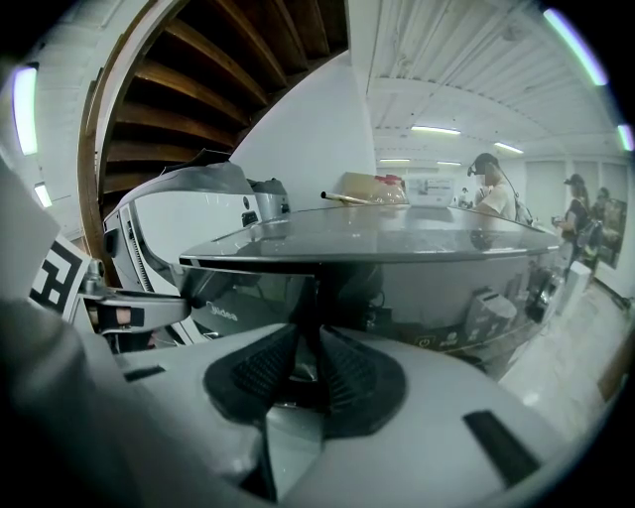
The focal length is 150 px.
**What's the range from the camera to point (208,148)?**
Approximately 107.5 centimeters.

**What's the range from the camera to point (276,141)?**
Approximately 122.6 centimeters.

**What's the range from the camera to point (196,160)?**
Approximately 39.7 centimeters.

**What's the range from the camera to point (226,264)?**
Approximately 12.6 centimeters.

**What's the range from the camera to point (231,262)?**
Approximately 12.4 centimeters.

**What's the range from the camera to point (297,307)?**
Approximately 10.8 centimeters.

